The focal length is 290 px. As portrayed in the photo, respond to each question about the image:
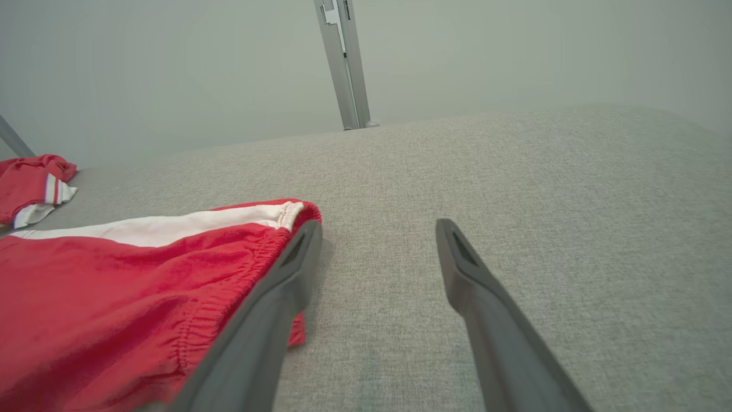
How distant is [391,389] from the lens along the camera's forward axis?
0.139 meters

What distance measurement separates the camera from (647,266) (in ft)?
0.546

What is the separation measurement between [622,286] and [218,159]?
42.3 centimetres

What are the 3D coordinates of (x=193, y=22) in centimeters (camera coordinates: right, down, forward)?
(-35.3, -37.7, 57.2)

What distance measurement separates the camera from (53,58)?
23.44 inches

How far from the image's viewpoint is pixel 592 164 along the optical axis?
0.822 ft

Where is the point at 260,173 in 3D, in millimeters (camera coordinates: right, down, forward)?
(-119, -37, 324)

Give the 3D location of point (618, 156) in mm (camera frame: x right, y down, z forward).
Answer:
(230, -45, 253)

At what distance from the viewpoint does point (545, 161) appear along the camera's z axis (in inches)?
10.32

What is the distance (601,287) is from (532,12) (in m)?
0.576

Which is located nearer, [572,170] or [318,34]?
[572,170]

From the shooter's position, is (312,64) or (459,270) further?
(312,64)

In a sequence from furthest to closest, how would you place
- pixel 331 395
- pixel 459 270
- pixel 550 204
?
pixel 550 204
pixel 331 395
pixel 459 270

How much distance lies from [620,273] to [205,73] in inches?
30.24

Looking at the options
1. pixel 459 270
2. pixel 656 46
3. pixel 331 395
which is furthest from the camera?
pixel 656 46

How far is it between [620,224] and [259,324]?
0.239 metres

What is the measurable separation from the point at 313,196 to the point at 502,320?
22.0cm

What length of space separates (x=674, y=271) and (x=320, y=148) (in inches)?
12.91

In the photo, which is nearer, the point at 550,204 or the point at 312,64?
the point at 550,204

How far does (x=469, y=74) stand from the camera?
60.9 centimetres

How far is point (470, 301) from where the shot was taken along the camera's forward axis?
0.078 m

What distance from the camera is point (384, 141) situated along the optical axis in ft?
1.130

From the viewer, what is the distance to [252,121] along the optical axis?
692 millimetres
